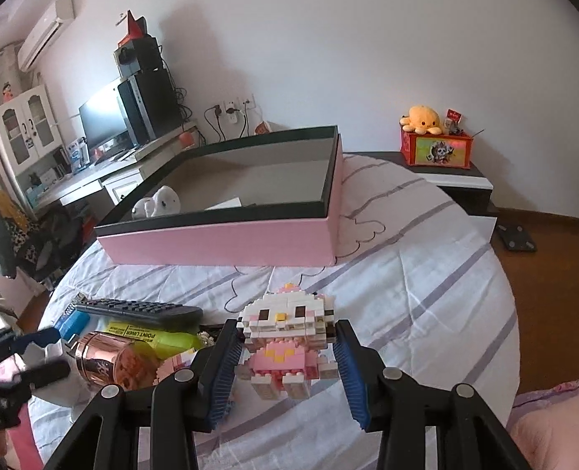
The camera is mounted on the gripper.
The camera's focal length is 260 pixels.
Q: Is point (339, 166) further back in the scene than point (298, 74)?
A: No.
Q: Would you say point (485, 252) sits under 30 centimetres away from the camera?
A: Yes.
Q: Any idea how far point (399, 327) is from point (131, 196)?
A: Approximately 35.9 centimetres.
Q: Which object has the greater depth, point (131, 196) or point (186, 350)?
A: Point (131, 196).
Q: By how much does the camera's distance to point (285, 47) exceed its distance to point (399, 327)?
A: Approximately 86.0 centimetres.
